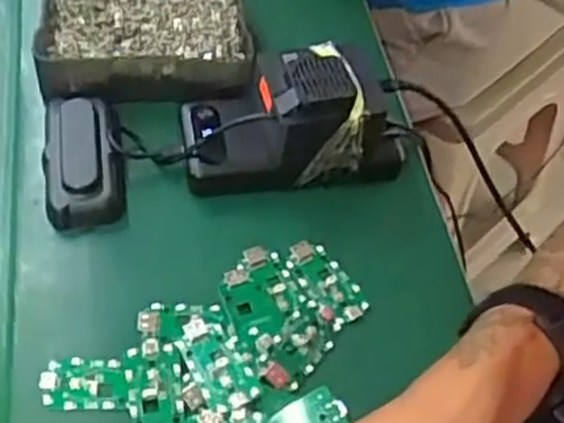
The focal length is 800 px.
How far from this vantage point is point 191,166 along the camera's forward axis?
0.553 metres

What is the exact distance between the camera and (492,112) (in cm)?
99.2

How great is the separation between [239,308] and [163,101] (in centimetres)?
20.0

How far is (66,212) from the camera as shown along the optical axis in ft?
1.729

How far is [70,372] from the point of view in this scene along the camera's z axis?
1.543 ft

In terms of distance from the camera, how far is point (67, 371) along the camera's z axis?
0.471 metres

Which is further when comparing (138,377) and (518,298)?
(138,377)

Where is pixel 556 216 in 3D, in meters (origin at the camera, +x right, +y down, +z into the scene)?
(0.485, 0.008, 1.435)

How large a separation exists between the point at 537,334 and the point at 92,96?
1.214 ft

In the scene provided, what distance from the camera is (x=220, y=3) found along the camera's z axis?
655 mm

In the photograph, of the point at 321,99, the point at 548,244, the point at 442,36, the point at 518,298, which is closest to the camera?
the point at 518,298

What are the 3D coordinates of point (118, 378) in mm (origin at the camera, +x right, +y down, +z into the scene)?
(-96, 98, 469)

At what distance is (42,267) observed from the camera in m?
0.522

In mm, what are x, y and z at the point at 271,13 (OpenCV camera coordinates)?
(-9, -174, 706)

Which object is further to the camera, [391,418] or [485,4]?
[485,4]

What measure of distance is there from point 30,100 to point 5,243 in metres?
0.137

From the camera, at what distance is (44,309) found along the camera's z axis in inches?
20.54

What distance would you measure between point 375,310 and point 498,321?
5.44 inches

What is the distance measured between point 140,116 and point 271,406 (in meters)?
0.259

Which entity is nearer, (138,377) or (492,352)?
(492,352)

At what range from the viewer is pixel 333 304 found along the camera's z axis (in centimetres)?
51.9

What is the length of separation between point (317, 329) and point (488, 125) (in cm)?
57.7

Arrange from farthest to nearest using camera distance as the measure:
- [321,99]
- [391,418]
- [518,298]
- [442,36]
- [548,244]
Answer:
[442,36]
[321,99]
[548,244]
[518,298]
[391,418]
